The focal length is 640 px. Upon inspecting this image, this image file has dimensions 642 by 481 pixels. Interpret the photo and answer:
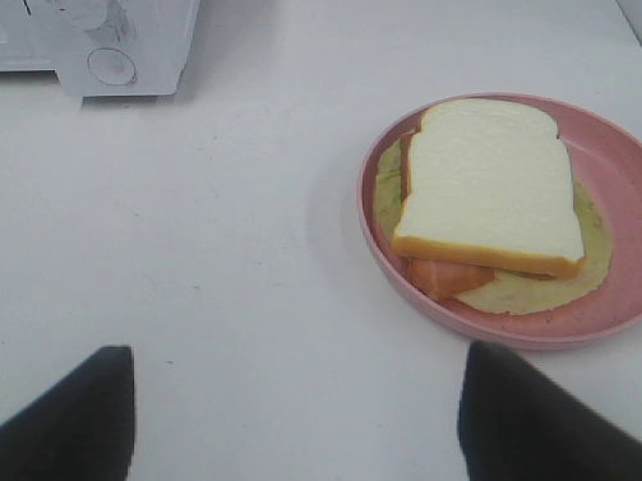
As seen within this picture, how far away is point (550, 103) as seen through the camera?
18.79 inches

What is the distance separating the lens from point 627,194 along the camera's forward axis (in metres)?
0.450

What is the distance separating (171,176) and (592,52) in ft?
1.249

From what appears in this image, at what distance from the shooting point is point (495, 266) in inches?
15.10

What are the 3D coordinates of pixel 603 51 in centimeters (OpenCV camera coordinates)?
(24.7, -16.6, 57.1)

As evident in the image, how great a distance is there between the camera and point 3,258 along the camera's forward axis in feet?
1.423

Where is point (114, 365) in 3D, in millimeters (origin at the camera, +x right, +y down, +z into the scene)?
(-34, 21, 105)

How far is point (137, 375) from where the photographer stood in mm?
380

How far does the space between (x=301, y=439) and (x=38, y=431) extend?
286mm

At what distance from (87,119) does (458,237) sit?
1.069 feet

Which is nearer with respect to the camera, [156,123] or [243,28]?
[156,123]

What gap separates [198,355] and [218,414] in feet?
0.132

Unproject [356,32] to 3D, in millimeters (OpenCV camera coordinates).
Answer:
(33, -194, 594)

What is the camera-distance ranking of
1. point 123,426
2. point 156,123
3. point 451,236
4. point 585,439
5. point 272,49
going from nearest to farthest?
1. point 585,439
2. point 123,426
3. point 451,236
4. point 156,123
5. point 272,49

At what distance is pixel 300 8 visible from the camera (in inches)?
24.37

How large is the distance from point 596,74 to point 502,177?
0.216 metres

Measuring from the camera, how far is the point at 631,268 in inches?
16.30

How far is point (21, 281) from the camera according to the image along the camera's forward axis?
422mm

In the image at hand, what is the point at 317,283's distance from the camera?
42.0cm

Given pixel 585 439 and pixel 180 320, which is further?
pixel 180 320

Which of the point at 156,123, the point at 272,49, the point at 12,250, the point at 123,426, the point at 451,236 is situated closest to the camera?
the point at 123,426

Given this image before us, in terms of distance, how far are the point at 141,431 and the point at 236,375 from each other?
2.41 inches

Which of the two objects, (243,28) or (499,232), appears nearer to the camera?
(499,232)
